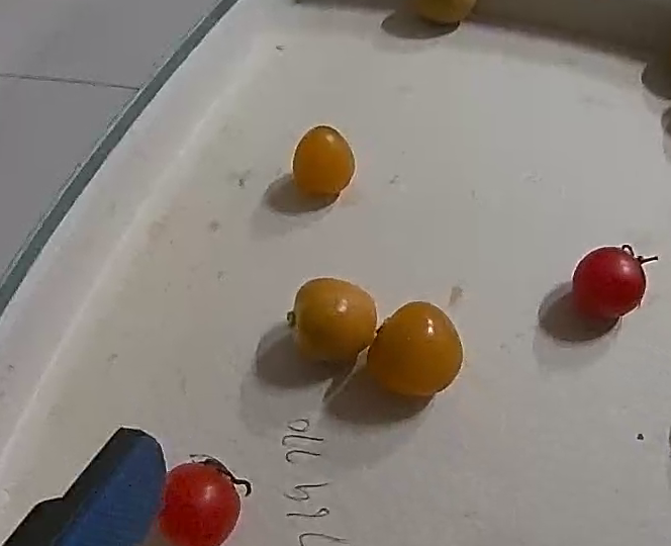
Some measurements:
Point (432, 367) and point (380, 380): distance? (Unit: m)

0.013 m

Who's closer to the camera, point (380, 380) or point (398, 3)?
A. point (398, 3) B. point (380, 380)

B. point (380, 380)

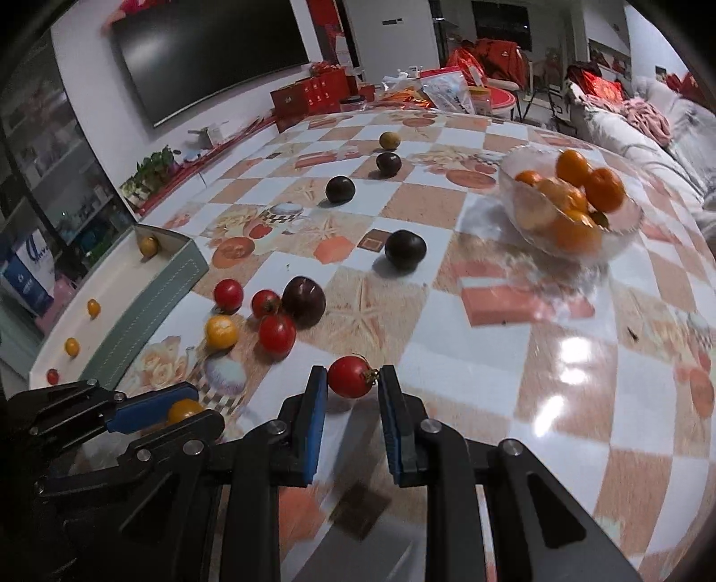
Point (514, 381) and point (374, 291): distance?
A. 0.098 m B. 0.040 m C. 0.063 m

A. 0.098 m

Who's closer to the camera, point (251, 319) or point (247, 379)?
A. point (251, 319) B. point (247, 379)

B. point (247, 379)

